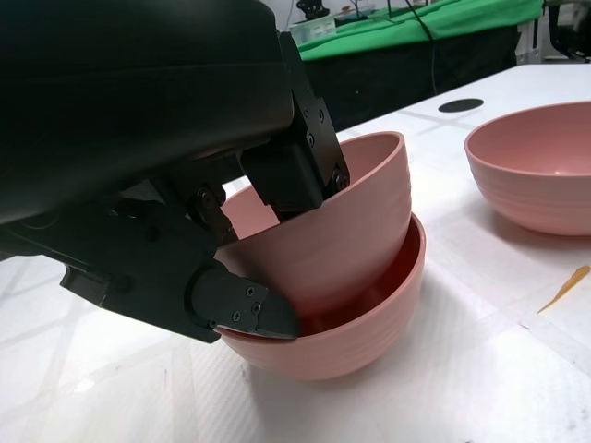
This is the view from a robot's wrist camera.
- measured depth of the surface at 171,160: 7 cm
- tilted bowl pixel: 343,230
